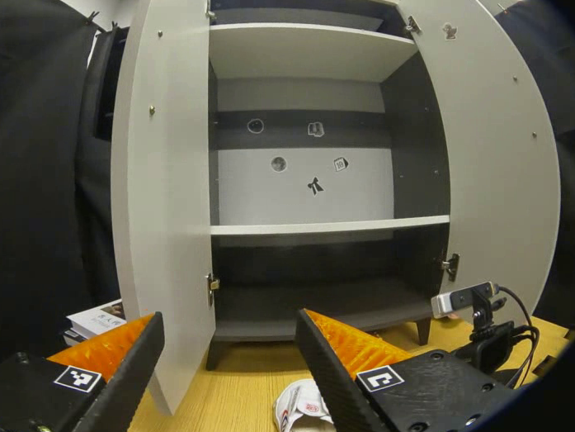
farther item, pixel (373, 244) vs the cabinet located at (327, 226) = Pixel (373, 244)
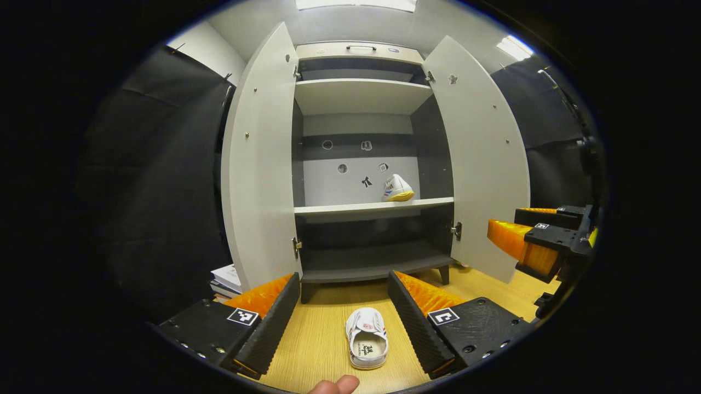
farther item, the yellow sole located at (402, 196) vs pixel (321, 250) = Pixel (321, 250)
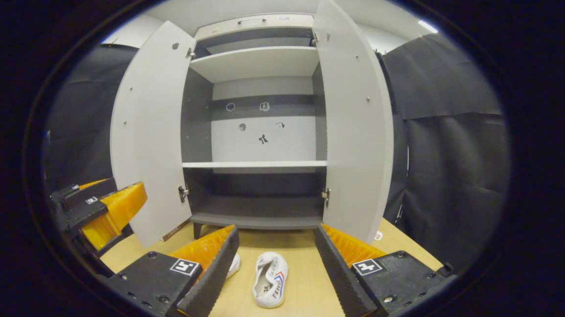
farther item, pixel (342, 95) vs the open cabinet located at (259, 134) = The open cabinet located at (259, 134)
